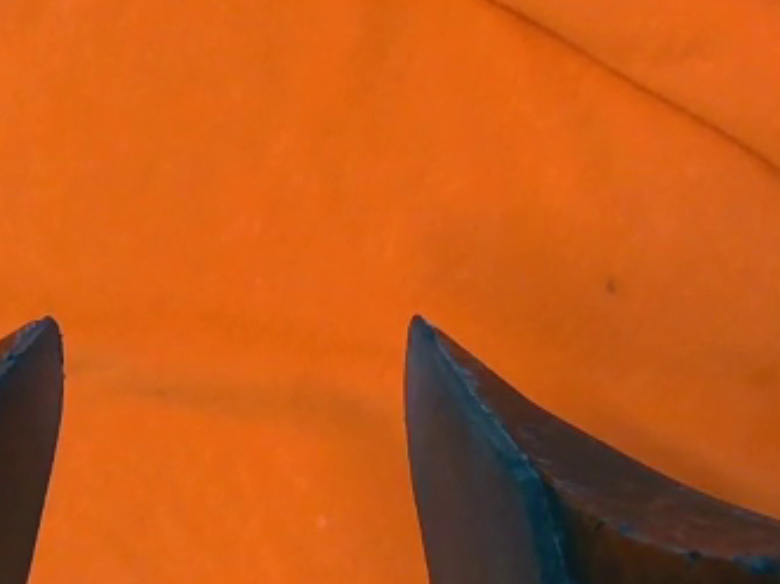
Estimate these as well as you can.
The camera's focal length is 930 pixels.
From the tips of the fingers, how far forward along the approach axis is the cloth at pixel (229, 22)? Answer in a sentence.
The forward distance from the fingertips along the approach axis to the cloth at pixel (229, 22) is 12.2 cm.

